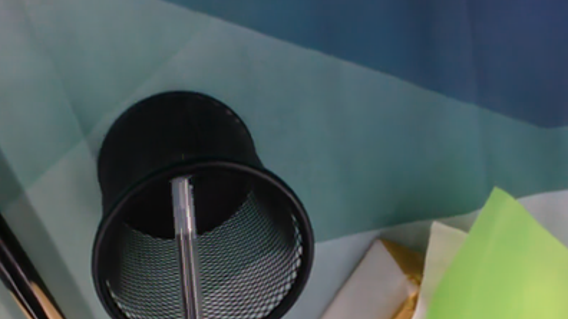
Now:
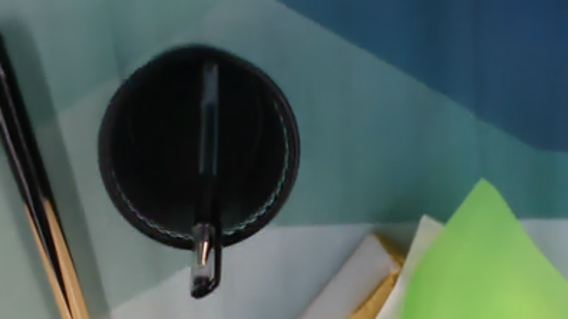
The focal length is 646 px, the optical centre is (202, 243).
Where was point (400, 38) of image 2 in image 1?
[391, 41]
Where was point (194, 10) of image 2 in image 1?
[156, 54]
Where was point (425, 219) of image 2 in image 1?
[436, 224]
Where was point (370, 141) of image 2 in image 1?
[368, 152]
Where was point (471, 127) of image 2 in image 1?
[473, 118]
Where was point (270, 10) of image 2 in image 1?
[243, 38]
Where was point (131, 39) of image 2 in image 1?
[90, 98]
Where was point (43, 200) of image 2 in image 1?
[29, 283]
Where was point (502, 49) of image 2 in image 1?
[502, 32]
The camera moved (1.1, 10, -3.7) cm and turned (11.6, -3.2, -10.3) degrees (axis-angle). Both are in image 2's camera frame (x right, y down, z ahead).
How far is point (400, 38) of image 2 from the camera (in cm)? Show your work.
In image 1: (391, 41)
Lens distortion: small
With the camera's turn undone = (391, 41) rotated by (-11.6, 3.2, 10.3) degrees = (444, 214)
Shift in y = 214 - 38 = 176 px
Pixels from centre = 214 - 243 = -29 px
Depth = (focal length * move down - pixels from centre * move ahead) / shift = (646 * 10 - (-29) * (-3.7)) / 176 = (6460 - 107.3) / 176 = 6352.7 / 176 = 36.1 cm
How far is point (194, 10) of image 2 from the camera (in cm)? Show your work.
In image 1: (156, 54)
Lens distortion: small
With the camera's turn undone = (156, 54) rotated by (-11.6, 3.2, 10.3) degrees = (215, 188)
Shift in y = 188 - 10 = 178 px
Pixels from centre = 188 - 243 = -55 px
Depth = (focal length * move down - pixels from centre * move ahead) / shift = (646 * 10 - (-55) * (-3.7)) / 178 = (6460 - 203.5) / 178 = 6256.5 / 178 = 35.1 cm
